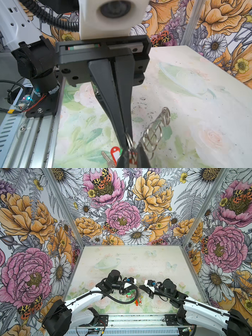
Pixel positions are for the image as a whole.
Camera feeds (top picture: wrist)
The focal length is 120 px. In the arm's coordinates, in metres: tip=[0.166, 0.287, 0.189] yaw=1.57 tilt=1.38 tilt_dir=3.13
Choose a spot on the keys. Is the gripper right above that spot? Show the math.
Keys: pixel (114, 152)
Spot straight below the gripper: (131, 153)
Error right in the picture ≈ -0.023 m
Error up in the picture ≈ 0.081 m
Picture right, in the arm's axes = (cos(yaw), sin(yaw)) = (cos(1.57), sin(1.57)) = (0.001, 1.000)
Picture up, in the arm's axes = (-sin(yaw), cos(yaw)) = (-1.000, 0.001)
Move = error right × picture right + error up × picture up = -0.023 × (0.001, 1.000) + 0.081 × (-1.000, 0.001) = (-0.081, -0.023) m
Target = tip + move = (0.166, 0.287) + (-0.081, -0.023) = (0.085, 0.264) m
Distance to move = √((-0.081)² + (-0.023)²) = 0.084 m
Lined up (within 0.02 m)? 0.084 ≥ 0.02, so no
